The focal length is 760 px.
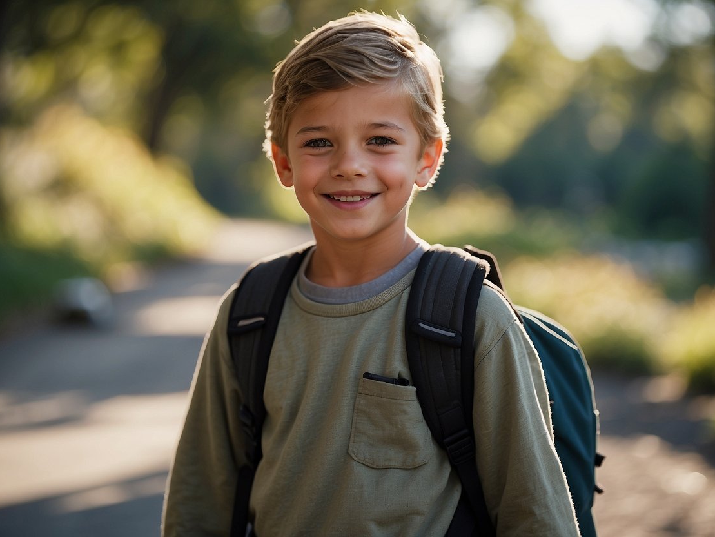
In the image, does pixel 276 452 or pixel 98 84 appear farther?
pixel 98 84

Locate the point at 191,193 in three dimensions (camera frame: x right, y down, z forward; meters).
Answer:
(-5.61, -2.52, 25.93)

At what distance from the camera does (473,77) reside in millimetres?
36183

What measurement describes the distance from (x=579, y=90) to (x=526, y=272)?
43.7 metres

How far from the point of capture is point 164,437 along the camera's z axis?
611cm

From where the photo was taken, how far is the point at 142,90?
1314 inches

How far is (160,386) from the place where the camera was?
774 centimetres

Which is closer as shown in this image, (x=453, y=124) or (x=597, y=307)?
(x=597, y=307)

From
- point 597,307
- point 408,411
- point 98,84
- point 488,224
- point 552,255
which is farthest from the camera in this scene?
point 98,84

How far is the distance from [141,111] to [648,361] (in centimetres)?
3151

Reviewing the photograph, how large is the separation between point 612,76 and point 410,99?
134 feet

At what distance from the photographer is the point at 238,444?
6.56ft

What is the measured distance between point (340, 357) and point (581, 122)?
2192 inches

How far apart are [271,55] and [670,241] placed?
16313 mm

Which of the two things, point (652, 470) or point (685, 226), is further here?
point (685, 226)

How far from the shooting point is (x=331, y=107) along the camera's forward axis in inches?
70.5

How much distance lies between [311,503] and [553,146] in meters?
49.6

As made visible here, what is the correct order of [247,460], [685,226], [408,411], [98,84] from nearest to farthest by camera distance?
[408,411], [247,460], [685,226], [98,84]

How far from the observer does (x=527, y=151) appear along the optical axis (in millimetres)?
47837

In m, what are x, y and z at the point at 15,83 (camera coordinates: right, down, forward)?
(-11.30, -6.10, 25.36)

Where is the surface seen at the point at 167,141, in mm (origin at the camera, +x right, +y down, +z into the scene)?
(-11107, -7426, 44926)

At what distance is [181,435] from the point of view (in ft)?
6.77

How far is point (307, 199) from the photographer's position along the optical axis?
188 cm
